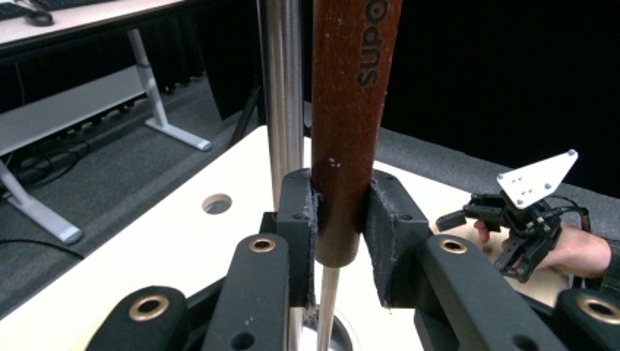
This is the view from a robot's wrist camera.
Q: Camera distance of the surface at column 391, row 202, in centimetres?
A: 8.2
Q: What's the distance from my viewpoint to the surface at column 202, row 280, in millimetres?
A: 424
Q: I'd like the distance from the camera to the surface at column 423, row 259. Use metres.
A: 0.071
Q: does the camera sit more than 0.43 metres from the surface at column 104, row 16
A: yes
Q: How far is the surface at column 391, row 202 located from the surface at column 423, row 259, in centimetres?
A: 1.7
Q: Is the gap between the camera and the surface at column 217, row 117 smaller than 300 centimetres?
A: yes
